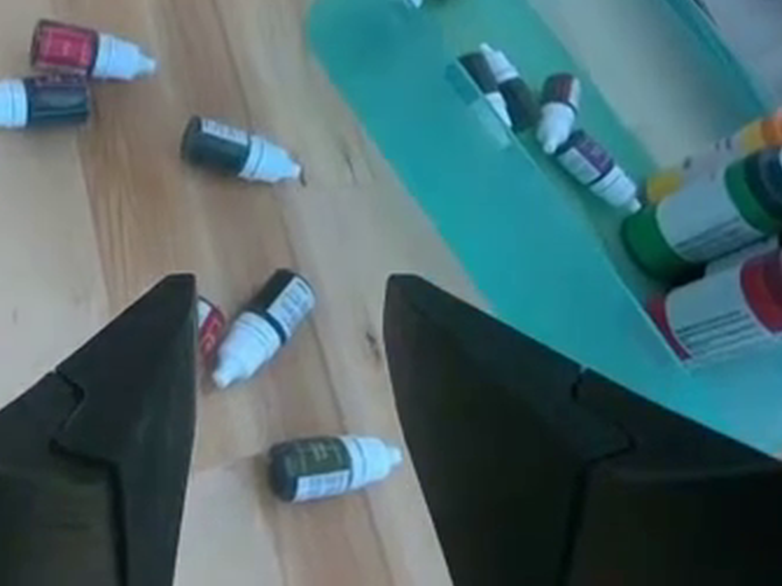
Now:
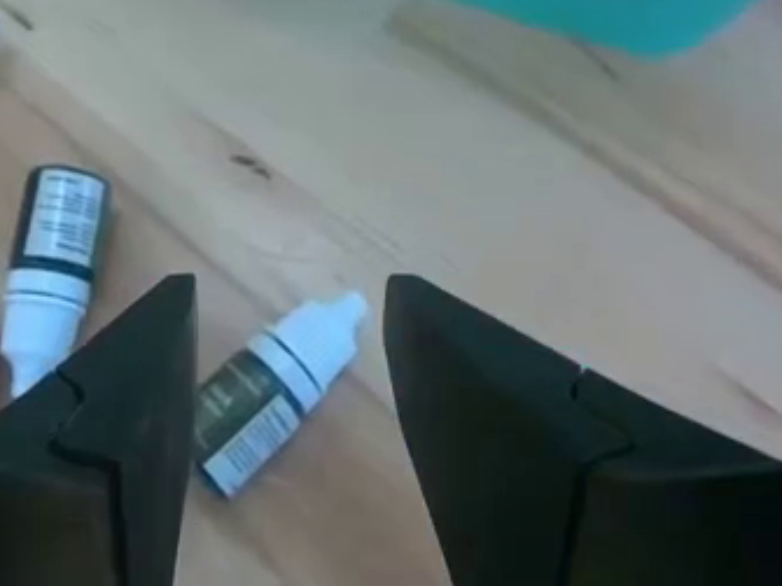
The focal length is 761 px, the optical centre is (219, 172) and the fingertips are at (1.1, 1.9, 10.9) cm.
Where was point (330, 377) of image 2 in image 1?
[370, 480]
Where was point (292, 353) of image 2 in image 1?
[362, 455]
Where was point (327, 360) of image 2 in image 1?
[375, 471]
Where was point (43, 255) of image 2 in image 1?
[272, 316]
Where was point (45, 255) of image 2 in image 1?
[274, 317]
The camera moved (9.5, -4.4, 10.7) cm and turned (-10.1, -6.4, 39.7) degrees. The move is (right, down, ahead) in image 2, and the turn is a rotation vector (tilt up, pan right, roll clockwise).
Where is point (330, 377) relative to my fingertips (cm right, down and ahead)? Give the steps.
Match in image 1: (370, 480)
Lens distortion: small
Corrected for the turn = (370, 480) rotated by (10.1, 6.4, -39.7) degrees = (567, 159)
Parallax in x = 567 - 330 = 237 px
Pixels from centre = 567 - 219 = 348 px
Depth = (focal length · move right - pixels from centre · move ahead) / parallax = (761 · 9.5 - 348 · 10.7) / 237 = (7229.5 - 3723.6) / 237 = 3505.9 / 237 = 14.8 cm
Right of the camera = (x - centre x) · depth / focal length = (330 - 219) · 14.8 / 761 = 2.2 cm
Down from the camera = (y - centre y) · depth / focal length = (377 - 172) · 14.8 / 761 = 4.0 cm
Offset = (right, down, depth) - fingertips = (2.2, 4.0, 14.8) - (1.1, 1.9, 10.9) = (1.1, 2.1, 3.9) cm
Is that point where the fingertips would close? no
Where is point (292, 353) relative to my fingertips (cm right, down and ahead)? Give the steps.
Match in image 1: (362, 455)
Lens distortion: small
Corrected for the turn = (362, 455) rotated by (10.1, 6.4, -39.7) degrees = (545, 145)
Parallax in x = 545 - 292 = 253 px
Pixels from centre = 545 - 219 = 326 px
Depth = (focal length · move right - pixels from centre · move ahead) / parallax = (761 · 9.5 - 326 · 10.7) / 253 = (7229.5 - 3488.2) / 253 = 3741.3 / 253 = 14.8 cm
Right of the camera = (x - centre x) · depth / focal length = (292 - 219) · 14.8 / 761 = 1.4 cm
Down from the camera = (y - centre y) · depth / focal length = (353 - 172) · 14.8 / 761 = 3.5 cm
Offset = (right, down, depth) - fingertips = (1.4, 3.5, 14.8) - (1.1, 1.9, 10.9) = (0.3, 1.6, 3.9) cm
Is that point where the fingertips would close? no
